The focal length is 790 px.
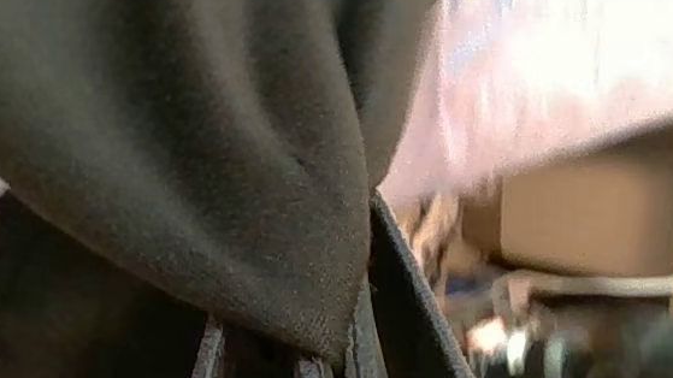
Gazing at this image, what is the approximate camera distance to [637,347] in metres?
0.579

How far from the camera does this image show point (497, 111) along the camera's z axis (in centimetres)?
63.2

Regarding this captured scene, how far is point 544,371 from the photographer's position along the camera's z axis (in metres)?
0.614

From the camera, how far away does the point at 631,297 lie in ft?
4.532

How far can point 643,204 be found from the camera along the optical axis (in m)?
1.302

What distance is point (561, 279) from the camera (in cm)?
143.8

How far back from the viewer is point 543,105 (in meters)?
0.685

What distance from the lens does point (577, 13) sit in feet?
2.281

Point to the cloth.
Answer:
(193,72)
